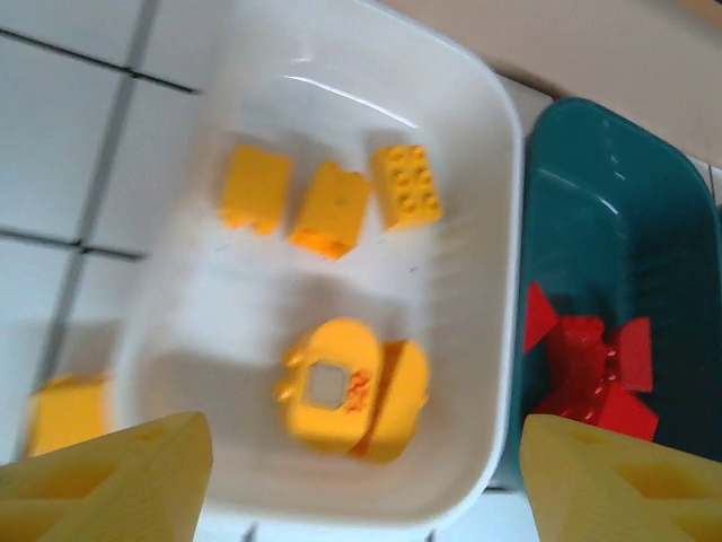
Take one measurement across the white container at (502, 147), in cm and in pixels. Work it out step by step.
Physical span ≈ 17.8 cm
Opposite edges: (160, 248), (516, 276)
Span in pixels = √((516 − 160)² + (276 − 248)²) = 357 px
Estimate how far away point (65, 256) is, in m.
0.208
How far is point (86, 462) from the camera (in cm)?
7.1
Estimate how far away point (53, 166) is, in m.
0.214
